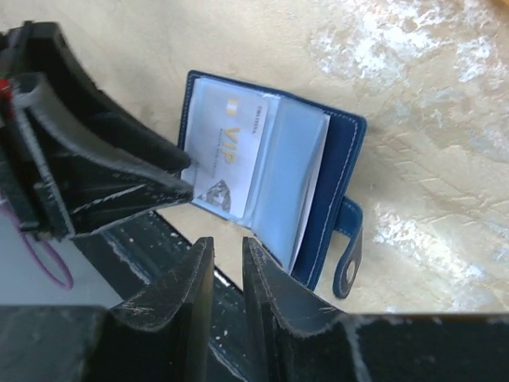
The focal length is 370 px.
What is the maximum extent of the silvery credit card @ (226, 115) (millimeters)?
87

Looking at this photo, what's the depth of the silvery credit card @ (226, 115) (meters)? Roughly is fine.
0.25

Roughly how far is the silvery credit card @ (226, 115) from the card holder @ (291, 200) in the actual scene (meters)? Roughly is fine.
0.08

